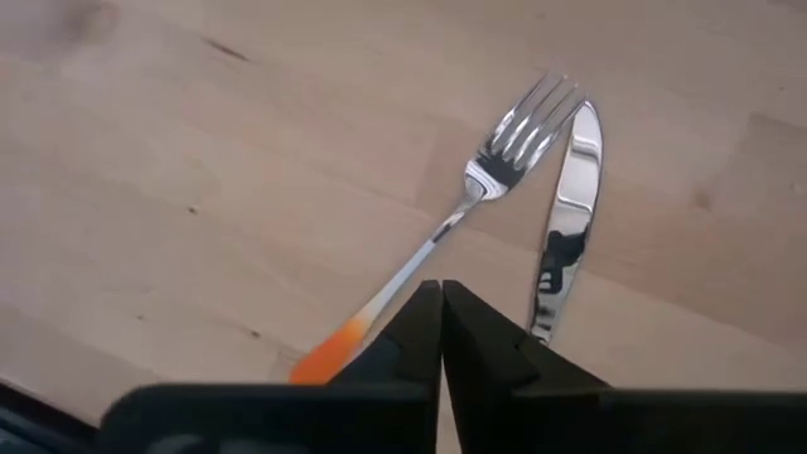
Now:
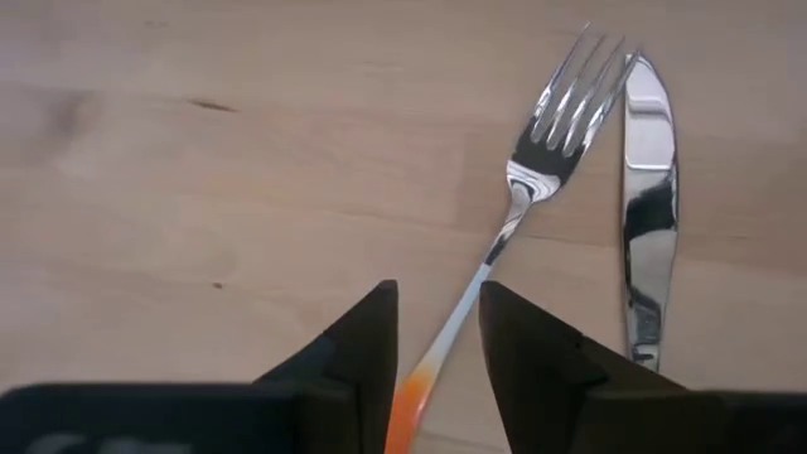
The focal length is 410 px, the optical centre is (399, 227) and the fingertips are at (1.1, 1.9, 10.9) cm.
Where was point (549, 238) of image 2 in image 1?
[487, 232]
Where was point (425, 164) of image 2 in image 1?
[401, 146]
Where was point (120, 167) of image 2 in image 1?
[124, 83]
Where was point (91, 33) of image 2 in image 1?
out of view
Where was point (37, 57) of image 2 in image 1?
out of view
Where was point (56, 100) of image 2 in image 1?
[71, 4]
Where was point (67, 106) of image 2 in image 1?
[79, 12]
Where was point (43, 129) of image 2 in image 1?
[50, 27]
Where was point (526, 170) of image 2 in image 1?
[482, 172]
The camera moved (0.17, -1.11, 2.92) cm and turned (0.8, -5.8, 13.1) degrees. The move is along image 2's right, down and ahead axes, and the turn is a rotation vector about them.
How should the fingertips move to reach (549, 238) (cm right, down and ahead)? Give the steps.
Same point in image 1: (487, 232)
Lens distortion: small
Without the rotation = (487, 232) rotated by (-0.8, 5.8, -13.1) degrees = (531, 212)
Parallax in y = 212 - 238 = -26 px
Pixels from centre = 212 - 227 = -15 px
Depth = (focal length * move down - pixels from centre * move ahead) / parallax = (410 * (-1.11) - (-15) * 2.92) / (-26) = (-455.1 - (-43.8)) / (-26) = -411.3 / (-26) = 15.8 cm
Right of the camera = (x - centre x) * depth / focal length = (549 - 399) * 15.8 / 410 = 5.8 cm
Down from the camera = (y - centre y) * depth / focal length = (238 - 227) * 15.8 / 410 = 0.4 cm
Offset = (right, down, depth) - fingertips = (5.8, 0.4, 15.8) - (1.1, 1.9, 10.9) = (4.7, -1.5, 4.9) cm
Between the fingers? no
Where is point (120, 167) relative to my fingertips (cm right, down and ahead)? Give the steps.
Same point in image 1: (124, 83)
Lens distortion: small
Without the rotation = (124, 83) rotated by (-0.8, 5.8, -13.1) degrees = (159, 155)
Parallax in x = 159 - 120 = 39 px
Pixels from centre = 159 - 399 = -240 px
Depth = (focal length * move right - pixels from centre * move ahead) / parallax = (410 * 0.17 - (-240) * 2.92) / 39 = (69.7 - (-700.8)) / 39 = 770.5 / 39 = 19.8 cm
Right of the camera ~ -13.7 cm
Down from the camera ~ -2.9 cm
Offset = (right, down, depth) - fingertips = (-13.7, -2.9, 19.8) - (1.1, 1.9, 10.9) = (-14.8, -4.8, 8.9) cm
Between the fingers? no
